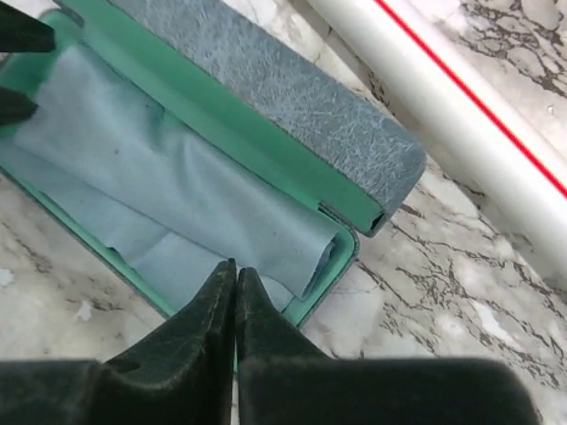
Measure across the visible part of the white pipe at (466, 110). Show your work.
Physical size ≈ 2.3 cm
Edge pixels: (437, 139), (490, 88)
Size in pixels = sqrt((490 - 437)^2 + (139 - 88)^2) = 74 px
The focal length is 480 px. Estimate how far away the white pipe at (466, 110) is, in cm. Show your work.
Depth = focal length * physical size / size in pixels = 480 * 2.3 / 74 = 14.9 cm
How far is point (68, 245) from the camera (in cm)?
19.8
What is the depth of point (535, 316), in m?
0.17
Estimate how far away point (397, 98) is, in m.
0.18
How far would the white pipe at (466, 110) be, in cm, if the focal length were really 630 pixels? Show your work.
Depth = focal length * physical size / size in pixels = 630 * 2.3 / 74 = 19.6 cm
